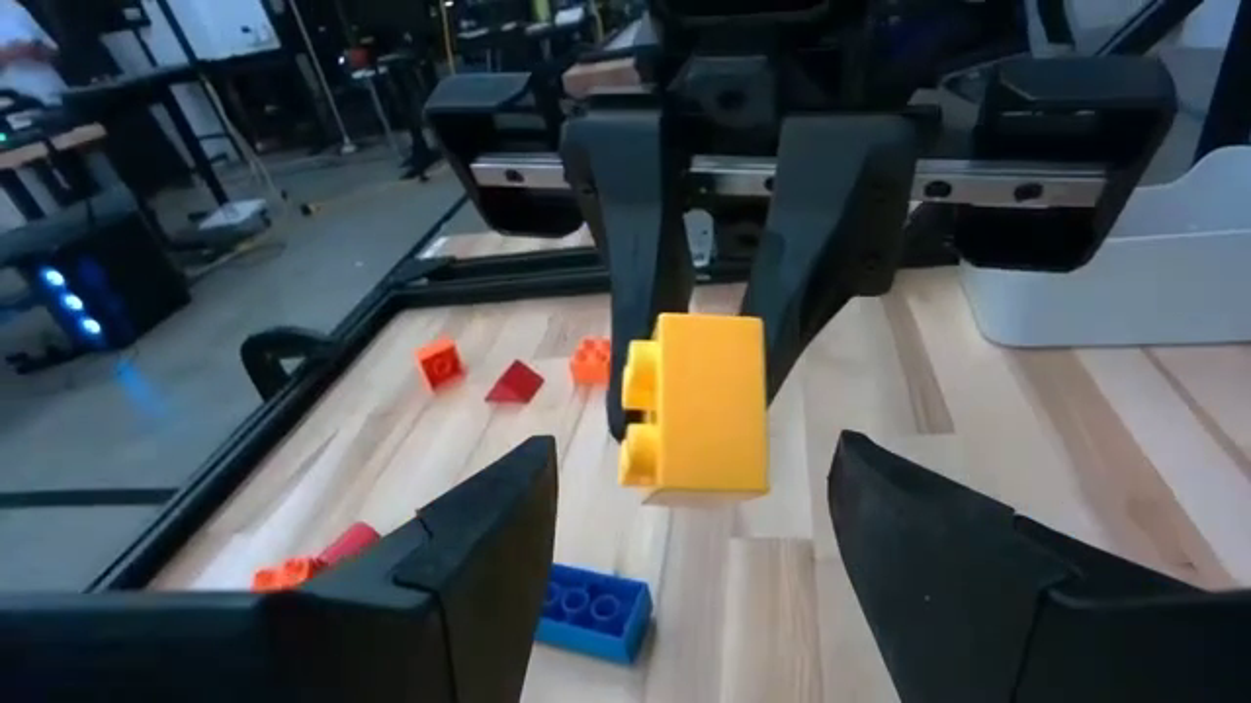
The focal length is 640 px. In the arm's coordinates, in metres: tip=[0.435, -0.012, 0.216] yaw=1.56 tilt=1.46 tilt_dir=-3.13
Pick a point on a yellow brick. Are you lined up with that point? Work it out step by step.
Yellow brick: at (698, 403)
Going straight down, the gripper lands at: (689, 467)
Gap right in the image ≈ 0.003 m
Gap up in the image ≈ 0.006 m
Image right, in the arm's axes = (cos(yaw), sin(yaw)) = (cos(1.56), sin(1.56)) = (0.011, 1.000)
Image up, in the arm's axes = (-sin(yaw), cos(yaw)) = (-1.000, 0.011)
Move = gap right × image right + gap up × image up = 0.003 × (0.011, 1.000) + 0.006 × (-1.000, 0.011) = (-0.006, 0.003) m
New position = tip + move = (0.435, -0.012) + (-0.006, 0.003) = (0.429, -0.009) m
Distance to move = √((-0.006)² + 0.003²) = 0.007 m
Lined up (within 0.02 m)? 0.007 < 0.02, so yes
